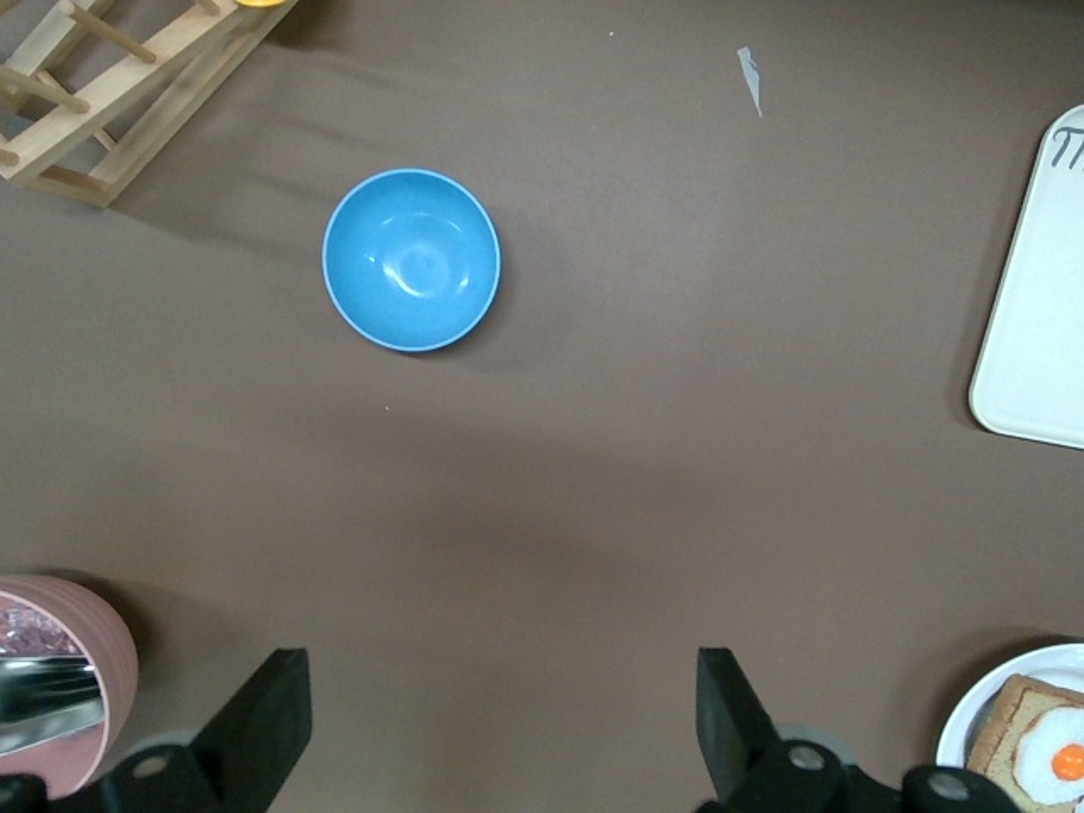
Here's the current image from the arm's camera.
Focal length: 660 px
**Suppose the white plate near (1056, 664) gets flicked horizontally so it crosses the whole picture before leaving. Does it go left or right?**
left

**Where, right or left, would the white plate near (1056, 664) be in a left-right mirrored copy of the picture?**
left

